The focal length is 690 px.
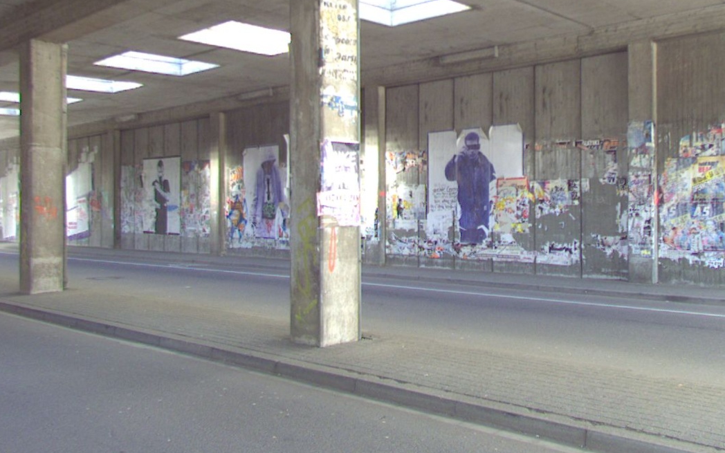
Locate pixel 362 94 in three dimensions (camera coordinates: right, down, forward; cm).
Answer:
(1, -134, 719)

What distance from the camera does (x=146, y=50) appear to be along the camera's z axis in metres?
15.1

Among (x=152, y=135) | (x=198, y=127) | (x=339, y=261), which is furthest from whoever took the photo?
(x=152, y=135)

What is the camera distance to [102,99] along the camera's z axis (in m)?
21.8

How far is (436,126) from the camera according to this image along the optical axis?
1637 cm

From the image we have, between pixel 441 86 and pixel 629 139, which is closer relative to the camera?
pixel 629 139

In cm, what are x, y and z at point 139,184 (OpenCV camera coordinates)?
(-828, -157, 2655)

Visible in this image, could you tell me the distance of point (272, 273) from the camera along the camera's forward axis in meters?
17.8

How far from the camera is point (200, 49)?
15.0 meters

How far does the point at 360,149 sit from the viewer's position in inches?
275

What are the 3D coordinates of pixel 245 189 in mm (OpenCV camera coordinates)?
(-3585, -1138, 21756)

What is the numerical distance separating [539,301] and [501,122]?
5.11m

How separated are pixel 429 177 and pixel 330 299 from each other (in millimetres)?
10167

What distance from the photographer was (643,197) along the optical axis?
12.6 metres

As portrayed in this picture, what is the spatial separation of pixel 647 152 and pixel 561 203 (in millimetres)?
2173

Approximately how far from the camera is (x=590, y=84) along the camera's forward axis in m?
13.5

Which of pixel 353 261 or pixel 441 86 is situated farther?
pixel 441 86

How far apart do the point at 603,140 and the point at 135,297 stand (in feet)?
29.8

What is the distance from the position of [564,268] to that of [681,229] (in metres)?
2.56

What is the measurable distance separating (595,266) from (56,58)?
10499 millimetres

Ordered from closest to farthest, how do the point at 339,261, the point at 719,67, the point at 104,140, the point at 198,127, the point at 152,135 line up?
the point at 339,261, the point at 719,67, the point at 198,127, the point at 152,135, the point at 104,140

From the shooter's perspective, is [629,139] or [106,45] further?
[106,45]

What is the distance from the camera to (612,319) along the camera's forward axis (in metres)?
8.91
